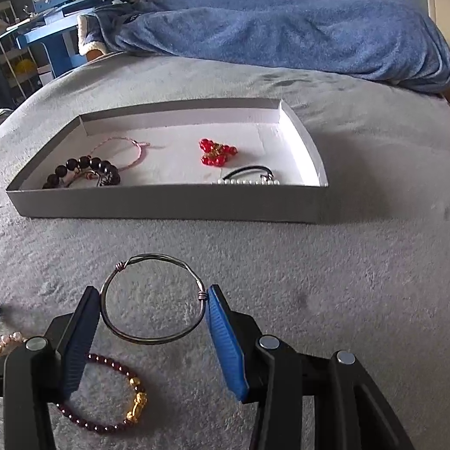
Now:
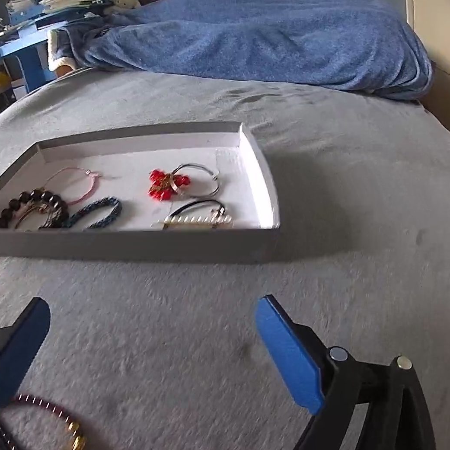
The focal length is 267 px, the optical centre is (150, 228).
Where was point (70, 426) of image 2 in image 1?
[131, 381]
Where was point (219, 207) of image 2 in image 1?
[267, 173]
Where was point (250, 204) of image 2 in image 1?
[294, 171]
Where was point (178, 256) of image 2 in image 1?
[235, 213]
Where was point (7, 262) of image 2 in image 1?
[56, 223]
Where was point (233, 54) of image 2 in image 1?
[263, 41]
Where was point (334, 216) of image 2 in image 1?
[370, 187]
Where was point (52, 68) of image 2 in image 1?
[82, 52]
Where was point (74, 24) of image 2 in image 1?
[102, 10]
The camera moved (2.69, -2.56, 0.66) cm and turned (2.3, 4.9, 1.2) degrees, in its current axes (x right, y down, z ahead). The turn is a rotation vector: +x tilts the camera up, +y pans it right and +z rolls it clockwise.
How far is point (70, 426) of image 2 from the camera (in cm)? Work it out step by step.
Same point in image 1: (131, 381)
Lens distortion: too large to triangulate
Depth ≈ 12.0 cm
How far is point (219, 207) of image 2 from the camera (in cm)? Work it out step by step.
Same point in image 1: (267, 173)
Lens distortion: too large to triangulate
Depth ≈ 23.3 cm
